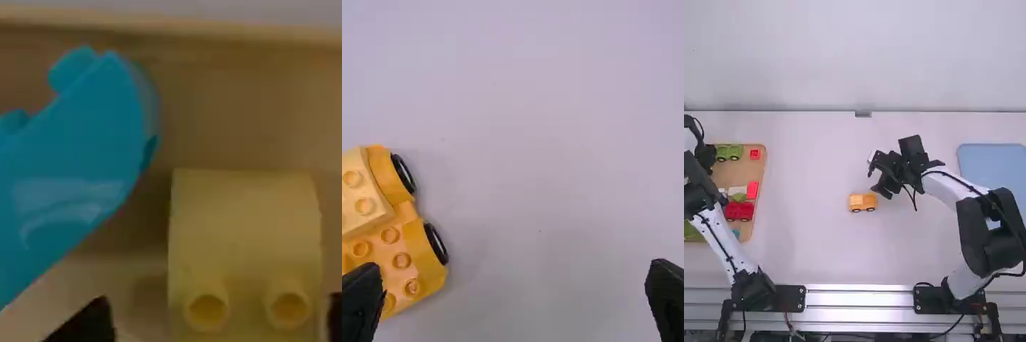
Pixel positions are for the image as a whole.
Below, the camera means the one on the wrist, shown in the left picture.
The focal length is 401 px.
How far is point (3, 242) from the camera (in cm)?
6.5
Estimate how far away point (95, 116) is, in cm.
6.3
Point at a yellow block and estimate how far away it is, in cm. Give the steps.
Position in the image: (245, 231)
Edges: (167, 285), (323, 285)
Size in the image = 323 − 167 = 156 px
True size ≈ 3.2 cm
Depth = focal length × true size ÷ size in the image = 401 × 3.2 ÷ 156 = 8.2 cm
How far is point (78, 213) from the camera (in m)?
0.065
